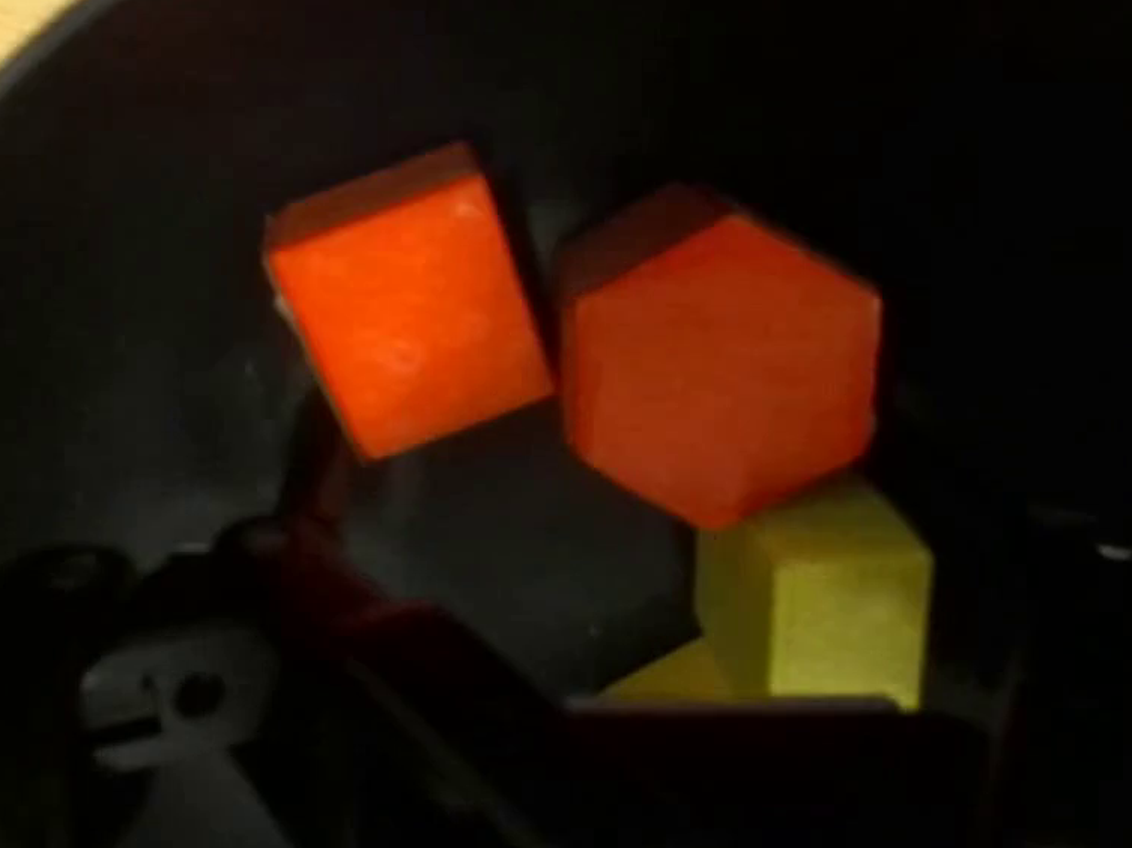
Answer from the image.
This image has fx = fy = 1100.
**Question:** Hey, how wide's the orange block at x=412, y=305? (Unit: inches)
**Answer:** 1.1 in.

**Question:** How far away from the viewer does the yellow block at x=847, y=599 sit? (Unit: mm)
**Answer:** 132 mm.

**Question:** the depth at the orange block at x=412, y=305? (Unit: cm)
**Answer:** 13.5 cm.

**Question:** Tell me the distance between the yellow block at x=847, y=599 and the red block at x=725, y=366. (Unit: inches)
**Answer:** 1.2 in.

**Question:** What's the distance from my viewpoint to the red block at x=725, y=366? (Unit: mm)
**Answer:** 132 mm.

